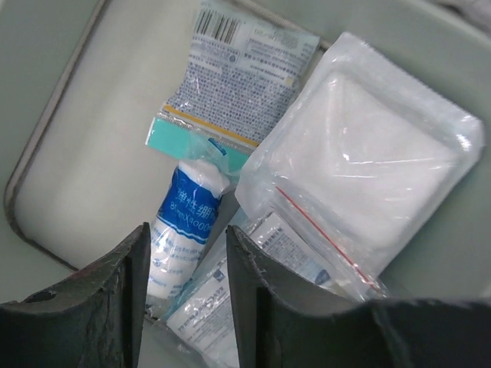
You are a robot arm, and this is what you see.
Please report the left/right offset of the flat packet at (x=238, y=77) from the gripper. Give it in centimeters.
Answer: 2.8 to the right
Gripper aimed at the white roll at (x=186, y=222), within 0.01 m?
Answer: No.
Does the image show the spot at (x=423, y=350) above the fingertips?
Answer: No.
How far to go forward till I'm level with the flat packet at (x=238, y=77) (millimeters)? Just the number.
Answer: 89
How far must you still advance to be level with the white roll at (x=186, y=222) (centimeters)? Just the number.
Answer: 2.3
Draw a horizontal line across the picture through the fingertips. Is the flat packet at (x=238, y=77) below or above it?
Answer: Above.
